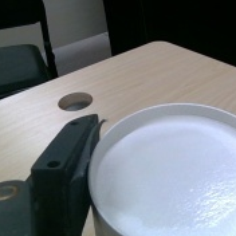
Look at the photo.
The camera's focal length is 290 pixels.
the top cup at (185, 177) camera distance	3in.
the spot at (225, 144) depth (from camera)	3in.
greater camera distance (the spot at (221, 120), the spot at (111, 31))	The spot at (111, 31).
measured depth of the spot at (145, 211)	3in.
greater camera distance (the spot at (100, 107), the spot at (66, 23))	The spot at (66, 23).
point-to-point distance the top cup at (185, 177)–the spot at (221, 120)	1in.
real distance the spot at (100, 107) to the spot at (10, 207)	14in.
